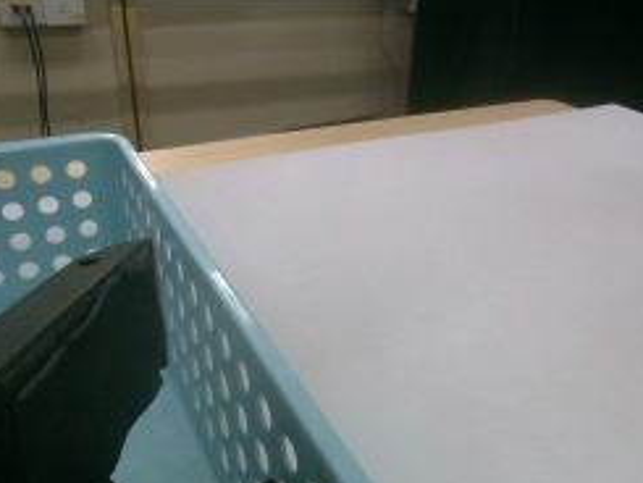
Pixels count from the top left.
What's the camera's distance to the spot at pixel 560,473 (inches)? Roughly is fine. Approximately 9 inches.
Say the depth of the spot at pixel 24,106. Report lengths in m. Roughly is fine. It's roughly 1.33 metres from the lens.
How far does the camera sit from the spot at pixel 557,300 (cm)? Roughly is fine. Depth: 32 centimetres.
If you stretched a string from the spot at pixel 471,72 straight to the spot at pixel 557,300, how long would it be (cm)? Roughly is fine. About 135 centimetres.
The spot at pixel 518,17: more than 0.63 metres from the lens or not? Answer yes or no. yes
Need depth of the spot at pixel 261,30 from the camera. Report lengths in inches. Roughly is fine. 61 inches, roughly.
